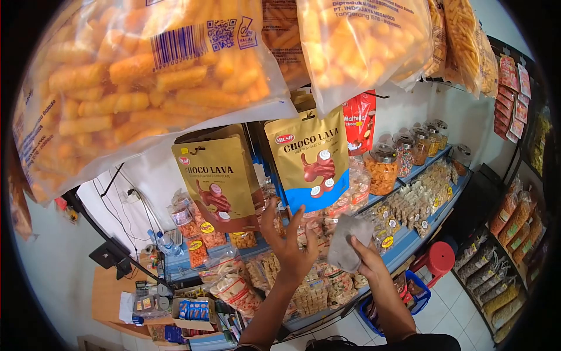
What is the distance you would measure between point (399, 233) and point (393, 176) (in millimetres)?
387

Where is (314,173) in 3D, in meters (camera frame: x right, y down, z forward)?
(0.065, -0.003, 0.371)

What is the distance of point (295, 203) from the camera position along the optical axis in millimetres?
400

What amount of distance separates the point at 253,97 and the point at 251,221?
12.47 inches

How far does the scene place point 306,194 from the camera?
0.389 metres

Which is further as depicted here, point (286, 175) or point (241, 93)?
point (286, 175)

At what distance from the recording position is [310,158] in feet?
1.187

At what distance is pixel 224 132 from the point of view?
0.363m

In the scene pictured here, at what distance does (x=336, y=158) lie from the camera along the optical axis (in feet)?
1.261

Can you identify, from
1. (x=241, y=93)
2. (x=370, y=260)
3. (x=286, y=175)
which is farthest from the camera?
(x=370, y=260)

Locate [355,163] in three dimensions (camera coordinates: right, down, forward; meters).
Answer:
(0.432, -0.068, 1.009)

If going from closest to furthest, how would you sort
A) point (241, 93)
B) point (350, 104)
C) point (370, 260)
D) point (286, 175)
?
point (241, 93) → point (286, 175) → point (370, 260) → point (350, 104)

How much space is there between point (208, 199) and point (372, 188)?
1039 millimetres

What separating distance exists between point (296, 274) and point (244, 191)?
20.3 cm

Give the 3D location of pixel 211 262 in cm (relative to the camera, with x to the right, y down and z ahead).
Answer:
(-34.5, 41.9, 73.8)

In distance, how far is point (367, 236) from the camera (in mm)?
452

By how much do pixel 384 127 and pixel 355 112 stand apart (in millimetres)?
1134

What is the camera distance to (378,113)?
125.5 centimetres

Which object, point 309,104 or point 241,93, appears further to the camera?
point 309,104

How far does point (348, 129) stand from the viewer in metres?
0.526

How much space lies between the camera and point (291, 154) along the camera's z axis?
0.345 metres

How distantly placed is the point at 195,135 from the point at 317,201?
12.19 inches

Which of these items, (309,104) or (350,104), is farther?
(350,104)
